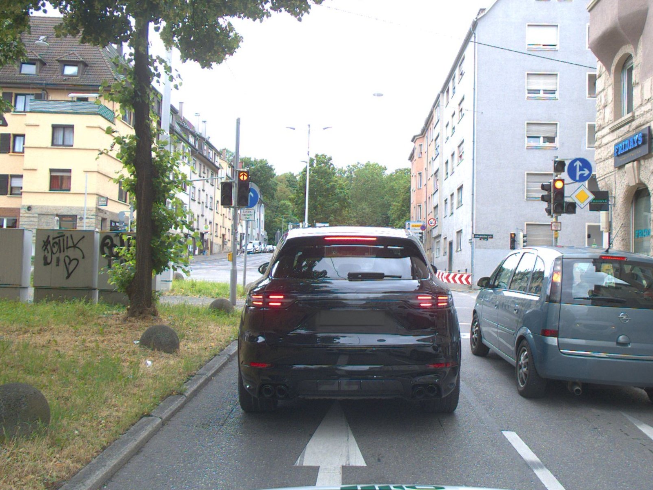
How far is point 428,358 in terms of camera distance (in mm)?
5220

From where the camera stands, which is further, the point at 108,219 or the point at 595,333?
the point at 108,219

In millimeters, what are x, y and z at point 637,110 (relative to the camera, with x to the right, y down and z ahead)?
(7521, -3099, 15578)

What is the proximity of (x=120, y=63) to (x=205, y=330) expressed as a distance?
13.4 ft

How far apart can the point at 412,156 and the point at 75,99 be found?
32.4 metres

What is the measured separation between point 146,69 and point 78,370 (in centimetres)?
524

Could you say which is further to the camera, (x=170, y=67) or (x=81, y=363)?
(x=170, y=67)

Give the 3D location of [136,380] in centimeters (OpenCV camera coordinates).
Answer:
(-174, 119, 615)

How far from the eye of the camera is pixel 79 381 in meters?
5.76

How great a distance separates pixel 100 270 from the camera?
1277cm

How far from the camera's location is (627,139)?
15695 mm

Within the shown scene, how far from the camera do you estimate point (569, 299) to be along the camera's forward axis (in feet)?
21.0

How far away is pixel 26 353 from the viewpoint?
6736mm

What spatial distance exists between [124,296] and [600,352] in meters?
9.17

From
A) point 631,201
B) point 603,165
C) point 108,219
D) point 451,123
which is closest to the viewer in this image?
point 631,201

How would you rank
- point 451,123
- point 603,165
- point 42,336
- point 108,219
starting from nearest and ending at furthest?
point 42,336 → point 603,165 → point 451,123 → point 108,219

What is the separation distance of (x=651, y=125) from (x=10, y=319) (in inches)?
528

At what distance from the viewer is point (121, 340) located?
27.1ft

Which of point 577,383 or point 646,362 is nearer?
point 646,362

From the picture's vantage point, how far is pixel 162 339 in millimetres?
8005

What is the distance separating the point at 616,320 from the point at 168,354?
490 cm

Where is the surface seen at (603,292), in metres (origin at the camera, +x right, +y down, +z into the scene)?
(2.74, 0.45, 6.40)

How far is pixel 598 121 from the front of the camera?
17.9m
